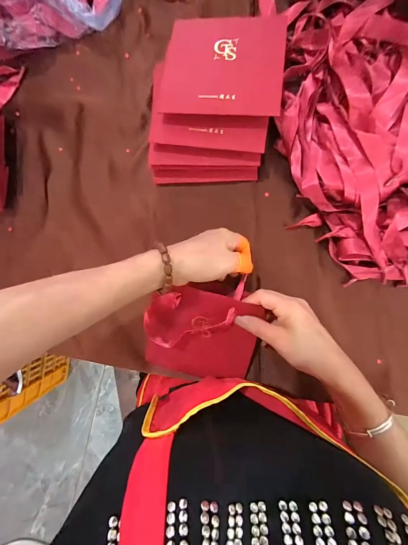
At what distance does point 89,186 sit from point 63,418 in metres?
1.00

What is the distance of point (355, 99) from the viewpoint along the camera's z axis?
292mm

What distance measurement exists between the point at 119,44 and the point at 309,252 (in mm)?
395

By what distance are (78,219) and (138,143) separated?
0.450 ft

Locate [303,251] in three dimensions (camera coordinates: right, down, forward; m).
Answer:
(0.132, -0.028, 0.353)

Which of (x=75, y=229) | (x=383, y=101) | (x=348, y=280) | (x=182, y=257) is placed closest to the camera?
(x=182, y=257)

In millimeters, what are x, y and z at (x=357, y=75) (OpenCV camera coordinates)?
(172, -220, 298)

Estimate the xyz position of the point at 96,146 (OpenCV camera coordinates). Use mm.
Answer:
(-154, -180, 382)

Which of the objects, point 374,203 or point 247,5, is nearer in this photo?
point 374,203

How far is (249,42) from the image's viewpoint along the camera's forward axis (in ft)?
1.03

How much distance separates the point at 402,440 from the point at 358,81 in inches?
15.26

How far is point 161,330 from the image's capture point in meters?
0.34

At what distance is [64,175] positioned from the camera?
0.39 m

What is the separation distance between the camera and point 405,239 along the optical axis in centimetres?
29.2

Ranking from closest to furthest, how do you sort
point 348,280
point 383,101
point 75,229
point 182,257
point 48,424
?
point 182,257
point 383,101
point 348,280
point 75,229
point 48,424

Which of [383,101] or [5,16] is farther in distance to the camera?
[5,16]

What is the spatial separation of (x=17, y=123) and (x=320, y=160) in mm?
424

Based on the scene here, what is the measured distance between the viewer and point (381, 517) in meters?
0.15

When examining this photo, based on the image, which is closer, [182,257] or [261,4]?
[182,257]

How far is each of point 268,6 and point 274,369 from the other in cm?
47.5

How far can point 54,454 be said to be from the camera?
1.05 meters

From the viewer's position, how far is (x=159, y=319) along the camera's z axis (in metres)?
0.33

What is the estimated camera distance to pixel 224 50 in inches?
12.49
